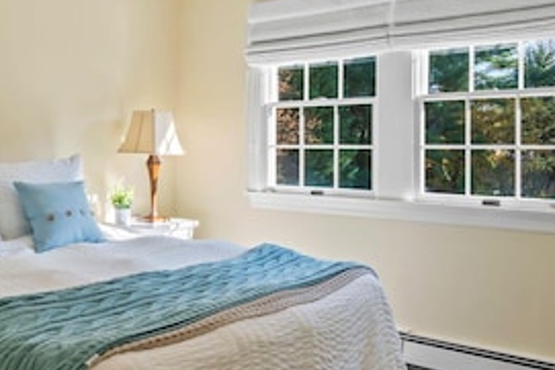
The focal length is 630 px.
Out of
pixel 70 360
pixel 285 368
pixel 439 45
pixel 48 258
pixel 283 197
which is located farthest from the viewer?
pixel 283 197

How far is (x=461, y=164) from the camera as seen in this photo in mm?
3481

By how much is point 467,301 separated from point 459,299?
4 cm

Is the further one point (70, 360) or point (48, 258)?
point (48, 258)

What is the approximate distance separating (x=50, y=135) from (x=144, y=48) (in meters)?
0.99

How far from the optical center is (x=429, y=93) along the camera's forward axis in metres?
3.59

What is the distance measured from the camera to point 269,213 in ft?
13.8

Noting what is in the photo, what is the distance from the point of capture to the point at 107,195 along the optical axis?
4.17 meters

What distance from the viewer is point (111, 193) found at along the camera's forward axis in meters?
4.16

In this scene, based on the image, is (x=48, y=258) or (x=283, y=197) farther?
(x=283, y=197)

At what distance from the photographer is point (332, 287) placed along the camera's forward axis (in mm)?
2469

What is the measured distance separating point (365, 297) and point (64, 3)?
2638 millimetres

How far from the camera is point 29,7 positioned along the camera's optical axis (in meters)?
3.63

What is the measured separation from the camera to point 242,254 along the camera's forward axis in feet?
9.50

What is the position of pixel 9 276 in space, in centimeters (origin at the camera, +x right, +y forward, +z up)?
(-105, 243, -35)

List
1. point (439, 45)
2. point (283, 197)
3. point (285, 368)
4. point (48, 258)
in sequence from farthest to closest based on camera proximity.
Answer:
point (283, 197)
point (439, 45)
point (48, 258)
point (285, 368)

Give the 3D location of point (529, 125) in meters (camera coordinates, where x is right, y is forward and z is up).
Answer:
(1.27, 3.25, 0.31)

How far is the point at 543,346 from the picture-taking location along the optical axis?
10.6 feet

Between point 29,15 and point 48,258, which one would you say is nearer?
point 48,258

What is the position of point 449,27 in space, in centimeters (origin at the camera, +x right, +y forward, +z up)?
(90, 334, 84)

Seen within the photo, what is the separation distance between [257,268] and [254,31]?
207 centimetres

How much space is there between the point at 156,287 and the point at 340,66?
7.04 feet

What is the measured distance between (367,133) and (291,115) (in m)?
0.60
